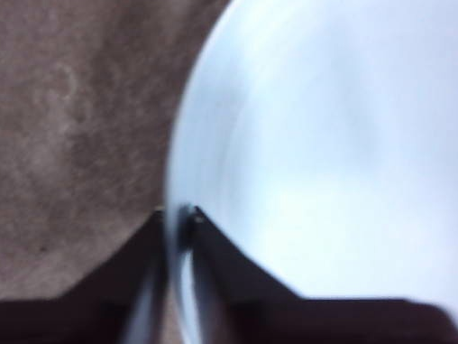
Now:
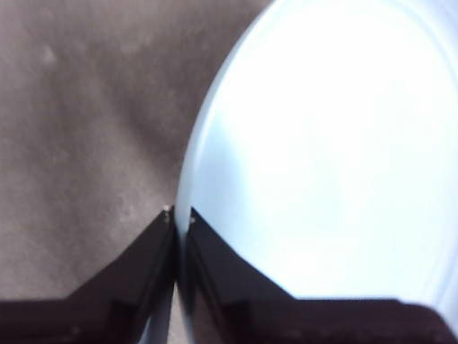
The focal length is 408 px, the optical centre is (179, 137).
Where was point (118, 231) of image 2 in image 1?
[64, 156]
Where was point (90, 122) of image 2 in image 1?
out of view
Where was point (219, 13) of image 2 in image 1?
out of view
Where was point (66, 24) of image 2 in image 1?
out of view
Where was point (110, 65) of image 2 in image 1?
out of view
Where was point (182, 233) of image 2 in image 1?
on the gripper
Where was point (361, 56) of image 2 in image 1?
out of view
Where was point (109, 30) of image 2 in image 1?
out of view
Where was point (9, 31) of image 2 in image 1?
out of view
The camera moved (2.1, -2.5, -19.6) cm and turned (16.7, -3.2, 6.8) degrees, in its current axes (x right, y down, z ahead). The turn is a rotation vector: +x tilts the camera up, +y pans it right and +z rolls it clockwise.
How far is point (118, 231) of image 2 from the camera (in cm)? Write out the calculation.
Same point in image 1: (64, 156)
Lens distortion: small
Without the rotation = (64, 156) rotated by (-16.7, 3.2, -6.8) degrees = (92, 292)
Shift in y = 292 - 231 = 61 px
Pixels from centre = 292 - 137 = 155 px
Depth = (focal length * move down - pixels from centre * move ahead) / shift = (408 * (-2.5) - 155 * (-19.6)) / 61 = (-1020 - (-3038)) / 61 = 2018 / 61 = 33.1 cm
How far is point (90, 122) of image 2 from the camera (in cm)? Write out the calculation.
Same point in image 1: out of view, so can't triangulate
Depth ≈ 35.1 cm
